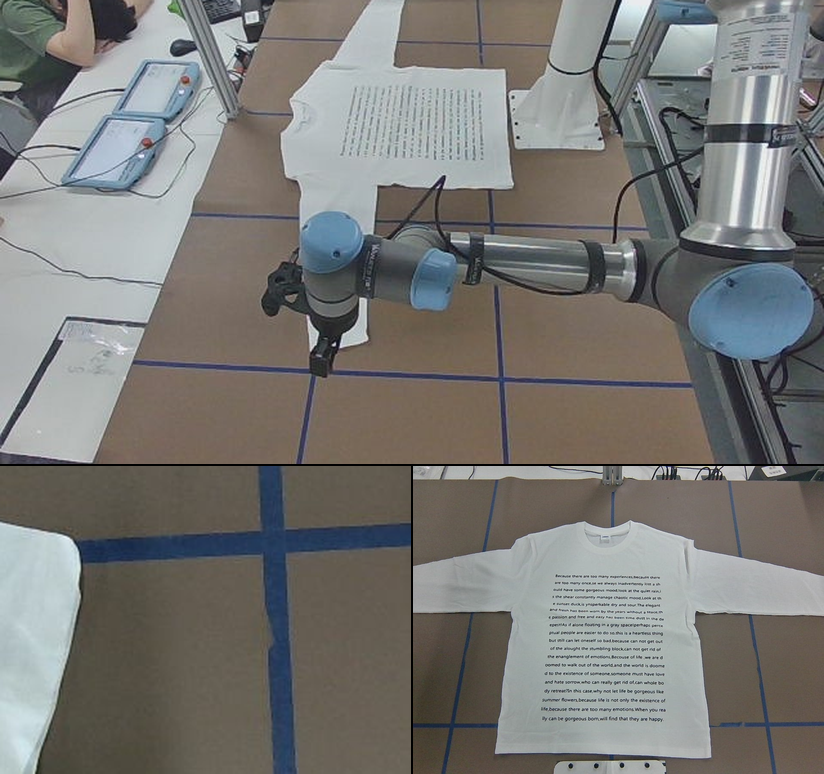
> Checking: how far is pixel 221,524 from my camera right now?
319 millimetres from the camera.
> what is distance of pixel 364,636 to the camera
About 314 millimetres from the camera.
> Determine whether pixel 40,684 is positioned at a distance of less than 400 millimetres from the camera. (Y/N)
Y
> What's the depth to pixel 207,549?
Somewhere near 320 millimetres.
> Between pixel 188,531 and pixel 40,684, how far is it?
Roughly 91 millimetres in a straight line.
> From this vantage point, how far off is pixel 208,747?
Maybe 320 millimetres.
